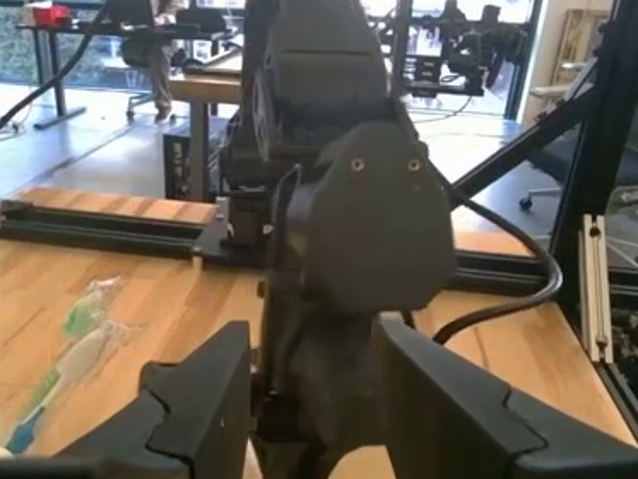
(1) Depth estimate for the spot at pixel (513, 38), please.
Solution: It's about 185.6 cm away.
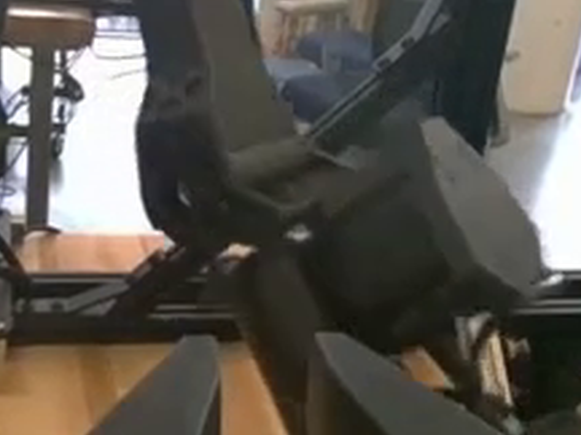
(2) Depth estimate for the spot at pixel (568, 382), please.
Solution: It's about 72.5 cm away.
